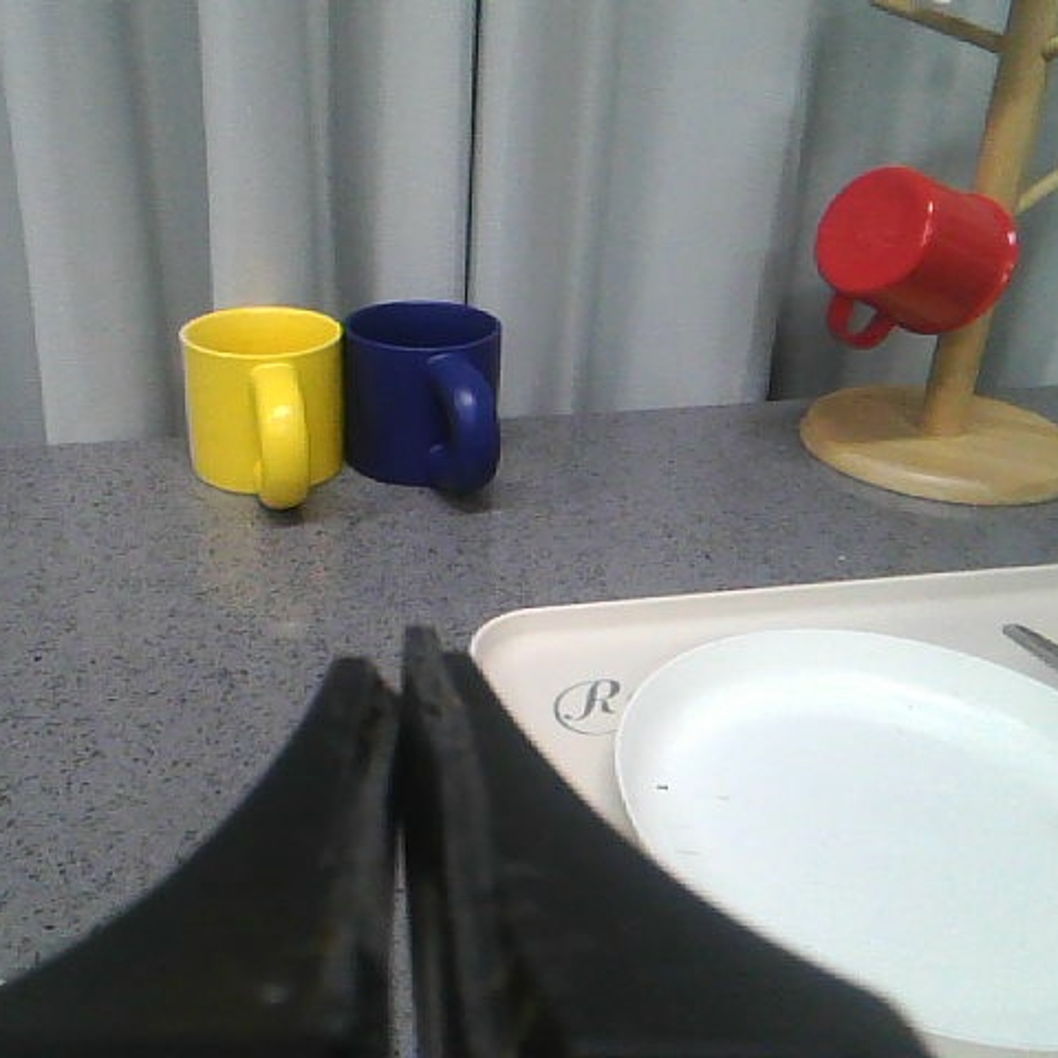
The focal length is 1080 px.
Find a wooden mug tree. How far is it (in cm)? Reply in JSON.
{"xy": [935, 441], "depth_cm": 62.3}
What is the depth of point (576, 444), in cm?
65.2
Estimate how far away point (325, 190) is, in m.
0.638
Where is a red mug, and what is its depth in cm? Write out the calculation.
Location: (911, 247)
Opposite edges: (899, 167), (933, 333)
Size in the image = √((933 − 899)² + (333 − 167)²) = 169 px
Actual size ≈ 8.8 cm
Depth = focal length × actual size / size in the image = 1080 × 8.8 / 169 = 56.2 cm
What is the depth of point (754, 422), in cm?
68.1
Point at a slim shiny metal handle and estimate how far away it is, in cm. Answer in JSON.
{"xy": [1048, 651], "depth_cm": 44.9}
